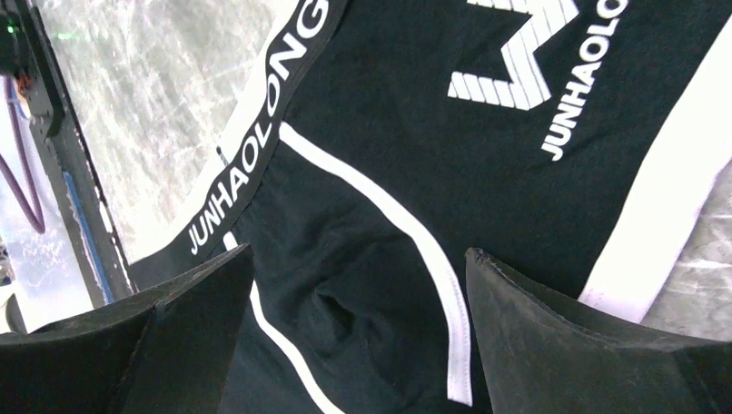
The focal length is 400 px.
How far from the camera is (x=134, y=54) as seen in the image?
11.52 inches

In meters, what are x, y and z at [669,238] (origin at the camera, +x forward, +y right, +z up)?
(0.110, 0.087, -0.009)

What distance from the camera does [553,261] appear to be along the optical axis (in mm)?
129

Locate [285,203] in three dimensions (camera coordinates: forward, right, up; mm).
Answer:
(202, -41, 2)

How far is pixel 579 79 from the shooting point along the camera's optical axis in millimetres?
114

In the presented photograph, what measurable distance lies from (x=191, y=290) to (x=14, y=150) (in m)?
0.63

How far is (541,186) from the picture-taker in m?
0.13

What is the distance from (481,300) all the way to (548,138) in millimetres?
56

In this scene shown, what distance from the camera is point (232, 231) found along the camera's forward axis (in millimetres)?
240

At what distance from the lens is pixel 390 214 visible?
0.545 feet

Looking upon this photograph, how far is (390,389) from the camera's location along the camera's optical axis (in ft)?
0.58

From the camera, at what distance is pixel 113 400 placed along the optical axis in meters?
0.07

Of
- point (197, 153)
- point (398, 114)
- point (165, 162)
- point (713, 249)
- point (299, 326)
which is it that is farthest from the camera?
point (165, 162)

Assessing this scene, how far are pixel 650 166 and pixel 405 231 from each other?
3.43 inches

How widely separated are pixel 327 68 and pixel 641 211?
12.7cm

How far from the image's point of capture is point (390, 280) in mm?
171

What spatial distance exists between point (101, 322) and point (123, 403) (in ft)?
0.05

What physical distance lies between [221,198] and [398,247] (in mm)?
130

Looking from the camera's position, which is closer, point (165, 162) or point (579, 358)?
point (579, 358)

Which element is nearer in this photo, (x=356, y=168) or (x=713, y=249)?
(x=713, y=249)

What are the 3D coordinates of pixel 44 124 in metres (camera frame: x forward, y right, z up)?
(0.418, -0.340, 0.087)

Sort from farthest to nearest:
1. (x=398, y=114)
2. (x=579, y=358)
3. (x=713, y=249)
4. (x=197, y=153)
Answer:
(x=197, y=153)
(x=398, y=114)
(x=713, y=249)
(x=579, y=358)

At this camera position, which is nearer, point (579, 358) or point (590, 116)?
point (579, 358)
